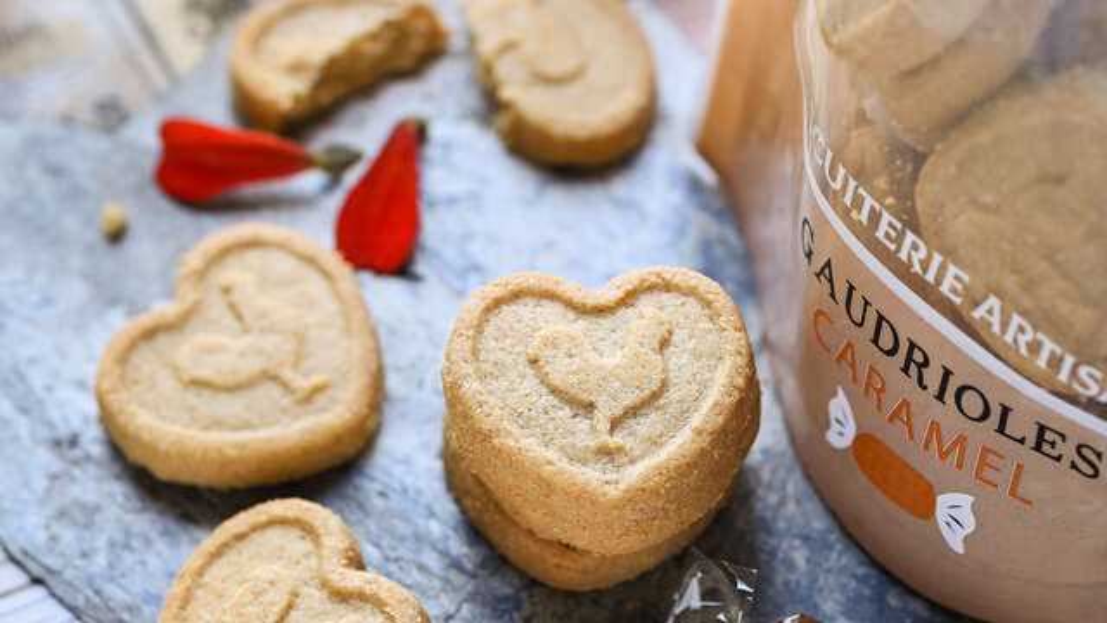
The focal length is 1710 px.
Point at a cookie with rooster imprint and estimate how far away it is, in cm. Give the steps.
Location: (246, 366)
Edge pixels: (115, 438), (360, 300)
Span in the image = sqrt((360 - 115)^2 + (438 - 300)^2) = 281 px
Actual span ≈ 5.1 cm
Depth = focal length * actual span / span in the image = 1710 * 5.1 / 281 = 31.0 cm
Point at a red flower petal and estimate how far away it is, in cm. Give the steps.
Location: (384, 206)
Edge pixels: (364, 267), (410, 120)
Span in the image = sqrt((410 - 364)^2 + (267 - 120)^2) = 154 px
Actual span ≈ 3.1 cm
Depth = focal length * actual span / span in the image = 1710 * 3.1 / 154 = 34.4 cm
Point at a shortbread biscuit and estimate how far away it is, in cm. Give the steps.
Location: (602, 404)
Edge pixels: (443, 386), (758, 417)
Span in the image = sqrt((758 - 443)^2 + (417 - 386)^2) = 317 px
Actual span ≈ 5.2 cm
Depth = focal length * actual span / span in the image = 1710 * 5.2 / 317 = 28.1 cm
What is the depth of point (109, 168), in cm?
35.2
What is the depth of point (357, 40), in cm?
36.1
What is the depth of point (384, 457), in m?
0.32
